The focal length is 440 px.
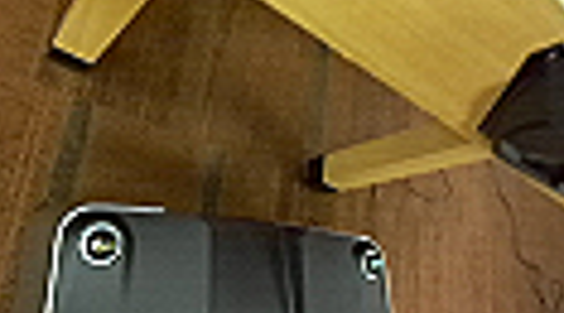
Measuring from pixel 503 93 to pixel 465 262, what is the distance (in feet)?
4.541

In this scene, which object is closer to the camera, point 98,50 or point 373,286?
point 98,50

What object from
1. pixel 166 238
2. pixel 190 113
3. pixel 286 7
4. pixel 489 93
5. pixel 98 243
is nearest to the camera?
pixel 286 7

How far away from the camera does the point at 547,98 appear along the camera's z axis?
0.329 metres

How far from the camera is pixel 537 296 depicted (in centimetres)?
188.1

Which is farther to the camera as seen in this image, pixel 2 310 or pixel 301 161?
pixel 301 161

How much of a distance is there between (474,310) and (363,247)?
93.1cm

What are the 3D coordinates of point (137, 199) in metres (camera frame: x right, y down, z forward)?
(-0.302, 0.091, 0.900)

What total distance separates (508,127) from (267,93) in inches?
33.39

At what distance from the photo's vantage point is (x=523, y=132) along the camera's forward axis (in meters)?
0.350

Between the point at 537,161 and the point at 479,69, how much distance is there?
0.378 feet

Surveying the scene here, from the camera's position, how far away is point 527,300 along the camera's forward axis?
5.980 feet

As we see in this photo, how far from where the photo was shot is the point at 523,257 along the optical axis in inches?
73.56

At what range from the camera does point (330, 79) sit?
1335 mm

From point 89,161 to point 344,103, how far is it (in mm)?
782

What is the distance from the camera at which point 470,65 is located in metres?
0.346

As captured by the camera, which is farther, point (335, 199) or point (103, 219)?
point (335, 199)

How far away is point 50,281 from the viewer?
530 mm

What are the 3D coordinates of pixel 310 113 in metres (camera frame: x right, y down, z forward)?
(0.082, -0.124, 1.257)

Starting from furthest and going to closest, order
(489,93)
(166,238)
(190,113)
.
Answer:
1. (190,113)
2. (166,238)
3. (489,93)

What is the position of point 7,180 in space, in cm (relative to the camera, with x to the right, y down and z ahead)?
(-49.1, 4.3, 76.2)

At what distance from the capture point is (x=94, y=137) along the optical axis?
867 mm

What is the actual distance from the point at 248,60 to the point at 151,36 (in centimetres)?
26.5
